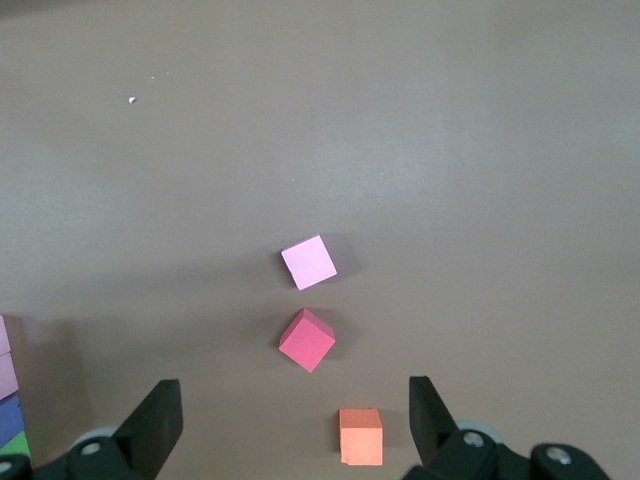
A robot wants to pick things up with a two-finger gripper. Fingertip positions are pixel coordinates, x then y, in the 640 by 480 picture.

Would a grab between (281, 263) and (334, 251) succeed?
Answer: Yes

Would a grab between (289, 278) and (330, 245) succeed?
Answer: Yes

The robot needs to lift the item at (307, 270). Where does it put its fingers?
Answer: [[285, 271], [333, 249]]

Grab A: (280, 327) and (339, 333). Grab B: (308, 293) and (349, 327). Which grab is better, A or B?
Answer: A

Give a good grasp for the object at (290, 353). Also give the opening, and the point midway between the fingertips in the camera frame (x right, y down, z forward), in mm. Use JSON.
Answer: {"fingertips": [[285, 321], [328, 353]], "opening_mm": 81, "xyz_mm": [-23, 144, 583]}

